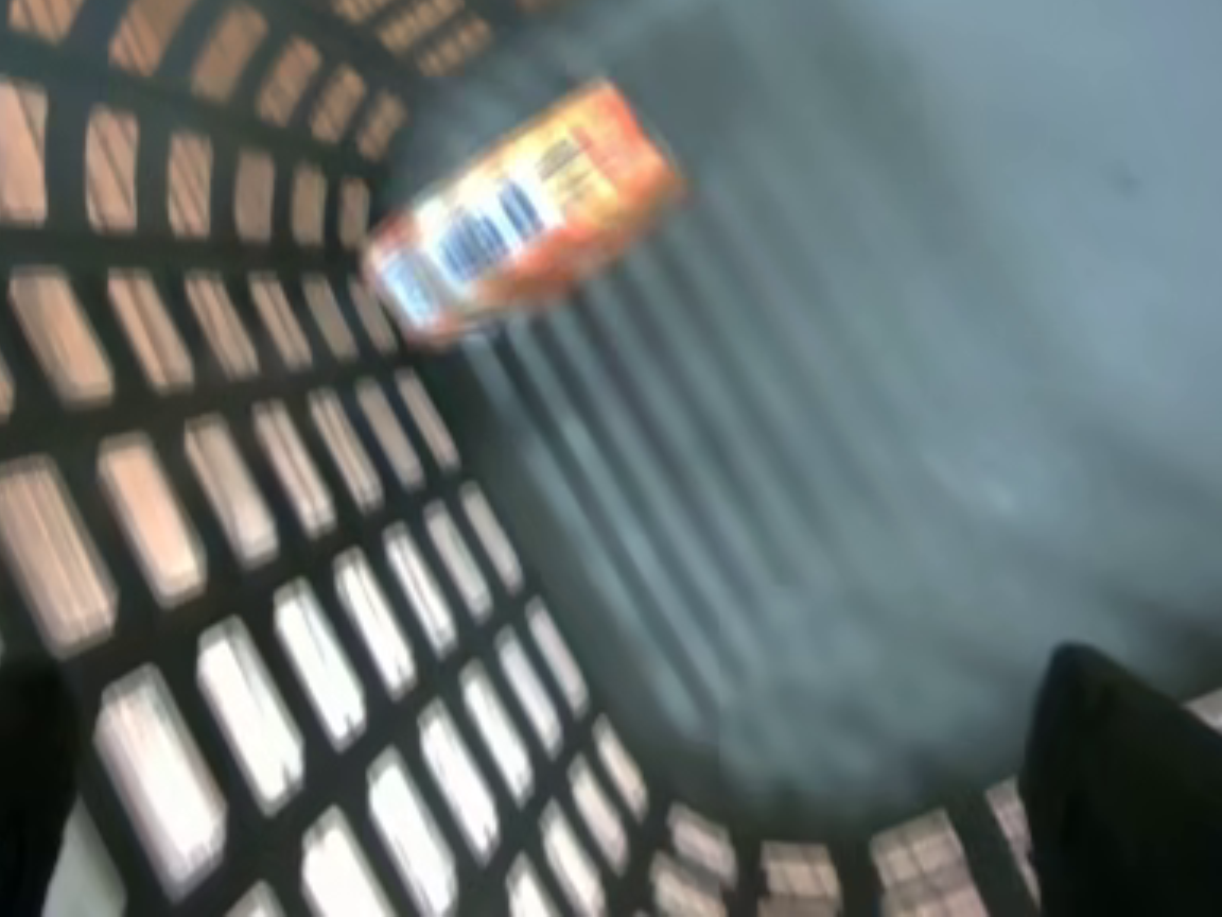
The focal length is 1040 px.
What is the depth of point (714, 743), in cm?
28.1
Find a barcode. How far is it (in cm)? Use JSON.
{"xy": [523, 214], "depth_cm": 24.0}
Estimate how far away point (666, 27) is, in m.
0.281
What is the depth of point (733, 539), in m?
0.280
